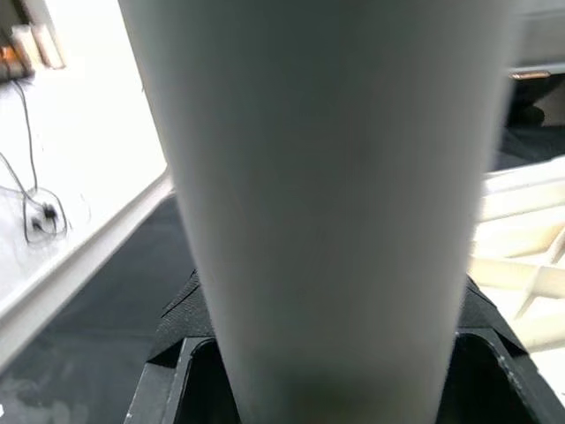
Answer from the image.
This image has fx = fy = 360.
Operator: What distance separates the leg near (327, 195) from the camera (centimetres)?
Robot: 4.4 centimetres.
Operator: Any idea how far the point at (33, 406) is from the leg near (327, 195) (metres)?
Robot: 0.402 metres.
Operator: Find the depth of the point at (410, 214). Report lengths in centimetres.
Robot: 4.6 centimetres.
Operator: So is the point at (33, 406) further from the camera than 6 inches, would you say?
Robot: Yep.
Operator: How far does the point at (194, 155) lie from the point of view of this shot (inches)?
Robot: 1.9 inches.
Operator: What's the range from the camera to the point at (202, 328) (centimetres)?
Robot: 6.4 centimetres.
